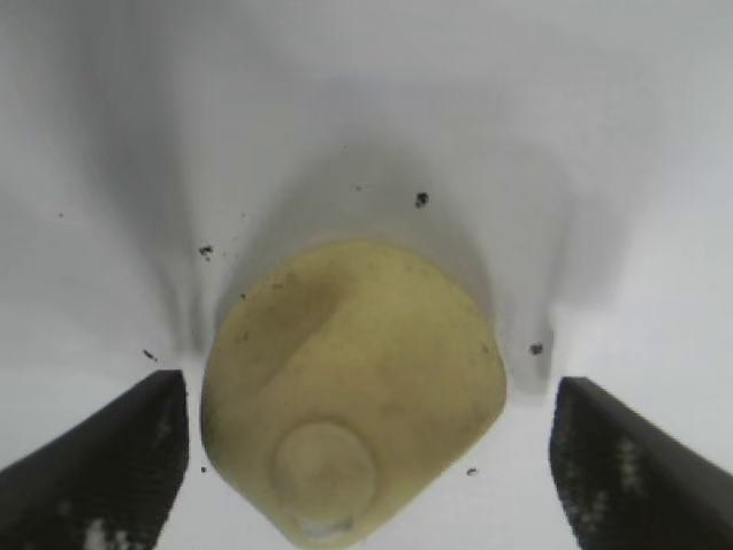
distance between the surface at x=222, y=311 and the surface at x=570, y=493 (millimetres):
82
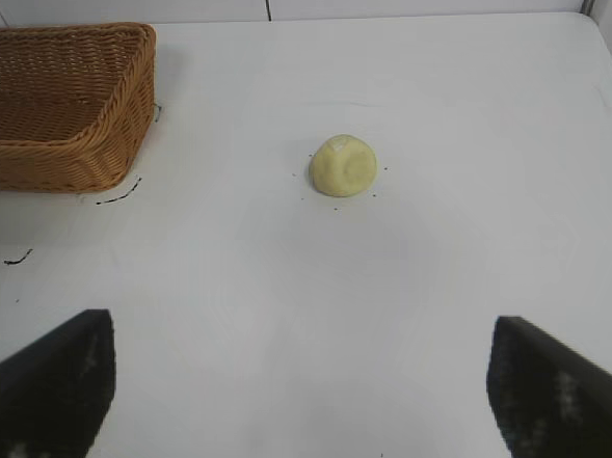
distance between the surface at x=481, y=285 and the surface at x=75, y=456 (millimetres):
365
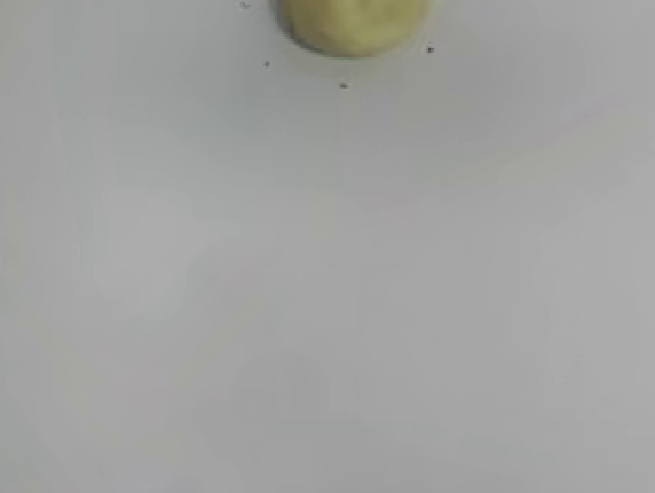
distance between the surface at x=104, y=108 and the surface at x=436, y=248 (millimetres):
148
